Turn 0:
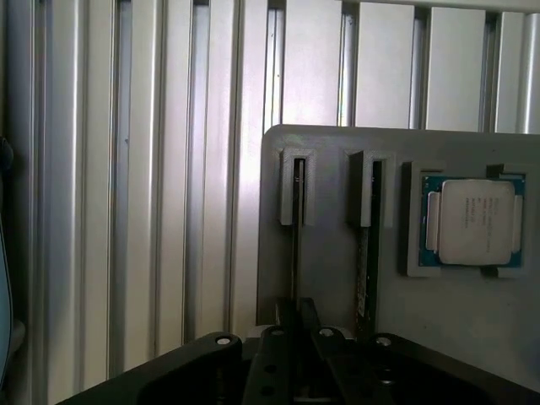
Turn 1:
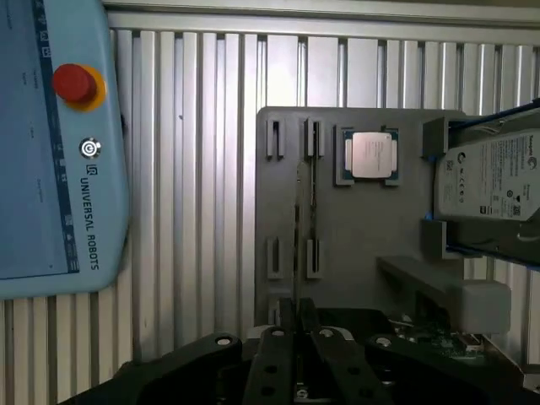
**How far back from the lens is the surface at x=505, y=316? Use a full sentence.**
Relative to the camera, the surface at x=505, y=316 sits at a depth of 18.7cm.

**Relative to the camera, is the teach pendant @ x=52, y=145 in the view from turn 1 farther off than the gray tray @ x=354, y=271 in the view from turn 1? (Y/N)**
N.

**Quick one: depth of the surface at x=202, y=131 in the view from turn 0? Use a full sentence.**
The estimated depth of the surface at x=202, y=131 in the view from turn 0 from the camera is 17.8cm.

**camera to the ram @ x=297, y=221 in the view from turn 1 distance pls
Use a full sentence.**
The depth of the ram @ x=297, y=221 in the view from turn 1 is 31.7cm.

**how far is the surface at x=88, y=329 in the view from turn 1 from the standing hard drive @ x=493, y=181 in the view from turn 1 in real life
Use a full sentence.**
Measured in 3D, the distance from the standing hard drive @ x=493, y=181 in the view from turn 1 to the surface at x=88, y=329 in the view from turn 1 is 37.4cm.

